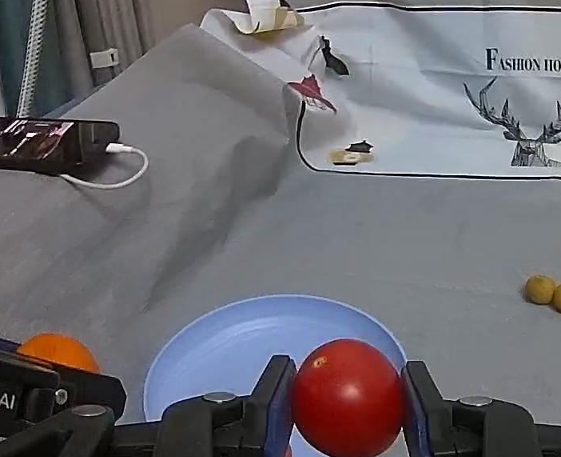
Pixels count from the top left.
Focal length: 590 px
What's the distance from my viewpoint to the tomato at (346,398)? Answer in cm. Leave out the unit. 12.3
What's the distance from my viewpoint to pixel (450,271)? Answer in cm. Leave out the unit. 56.0
What's the distance from my viewpoint to pixel (324,226)? Answer in cm. Leave out the unit. 65.1
What's the distance from my viewpoint to pixel (32,286)? Answer in cm. Leave out the unit. 41.9
